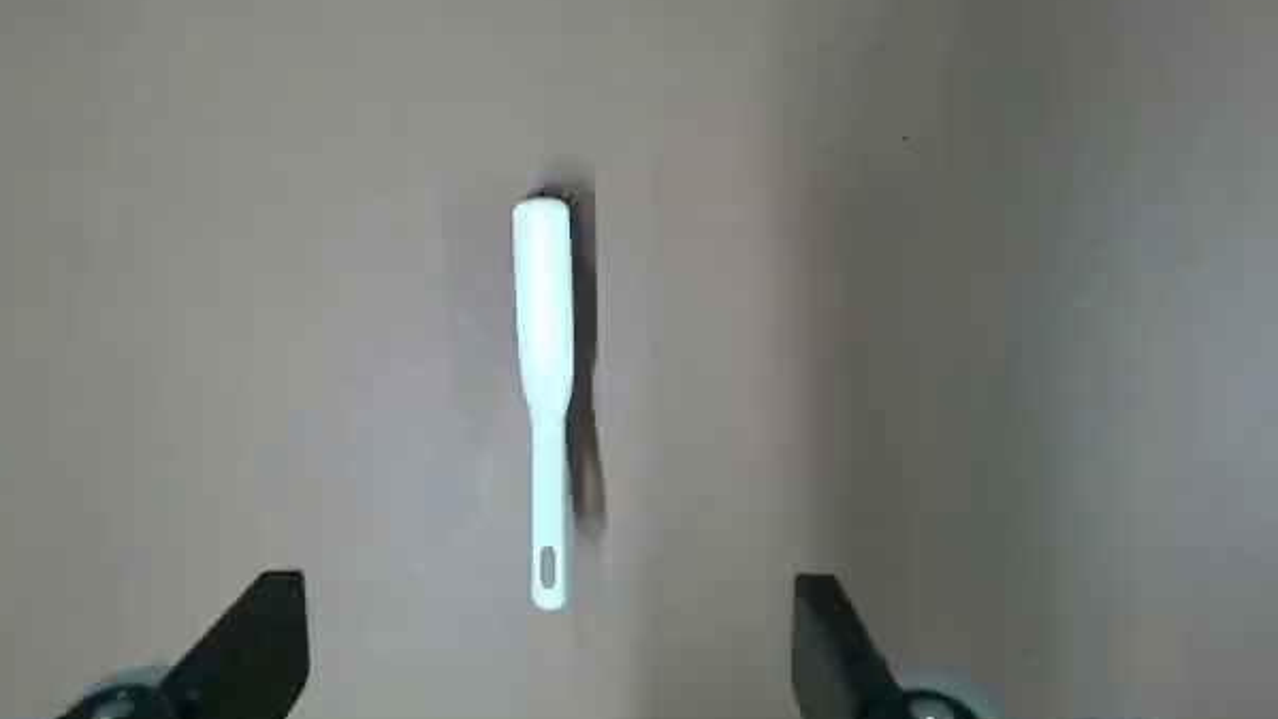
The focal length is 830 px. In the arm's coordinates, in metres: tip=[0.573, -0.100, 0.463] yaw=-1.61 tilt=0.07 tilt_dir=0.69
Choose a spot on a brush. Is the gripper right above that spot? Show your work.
Brush: pixel (545, 350)
Spot straight below the gripper: (628, 341)
Error right in the image ≈ -0.054 m
Error up in the image ≈ -0.001 m
Image right, in the arm's axes = (cos(yaw), sin(yaw)) = (cos(-1.61), sin(-1.61)) = (-0.039, -0.999)
Image up, in the arm's axes = (-sin(yaw), cos(yaw)) = (0.999, -0.039)
Move = error right × image right + error up × image up = -0.054 × (-0.039, -0.999) + (-0.001) × (0.999, -0.039) = (0.001, 0.054) m
Goal = tip + move = (0.573, -0.100) + (0.001, 0.054) = (0.574, -0.046) m
Distance to move = √(0.001² + 0.054²) = 0.054 m
Lined up (within 0.02 m)? 0.054 ≥ 0.02, so no
